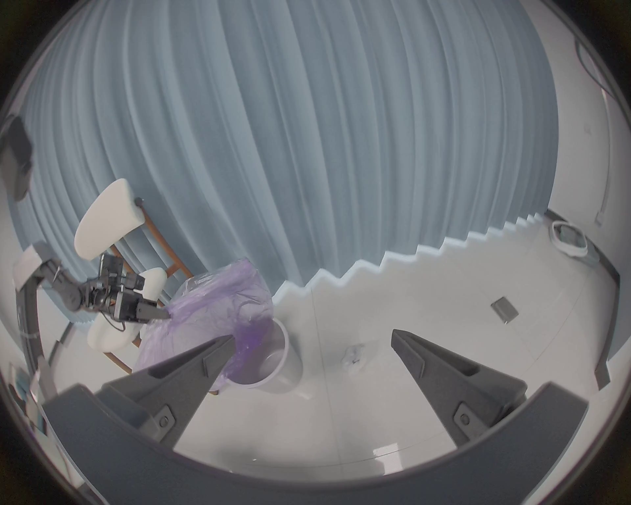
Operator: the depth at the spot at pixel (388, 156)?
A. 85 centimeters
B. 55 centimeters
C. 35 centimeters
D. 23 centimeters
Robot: B
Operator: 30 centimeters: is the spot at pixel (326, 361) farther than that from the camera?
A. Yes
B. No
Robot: A
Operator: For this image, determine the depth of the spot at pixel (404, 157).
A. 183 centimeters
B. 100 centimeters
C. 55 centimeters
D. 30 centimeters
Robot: C
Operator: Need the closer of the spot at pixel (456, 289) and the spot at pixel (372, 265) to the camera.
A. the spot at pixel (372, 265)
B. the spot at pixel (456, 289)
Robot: B
